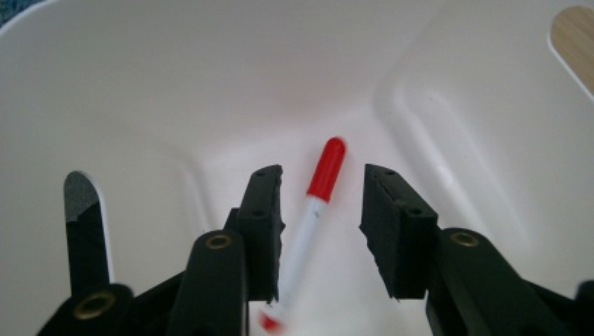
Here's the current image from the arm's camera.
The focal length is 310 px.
The z-distance from the camera to the marker at [308, 224] is 22.0 centimetres.
From the look of it, the spot at [440, 34] is 19.8 centimetres from the camera.
The camera is separated from the spot at [530, 17] by 16.3 centimetres.
In the comparison between the spot at [20, 18] and the spot at [457, 168], the closer to the camera is the spot at [20, 18].
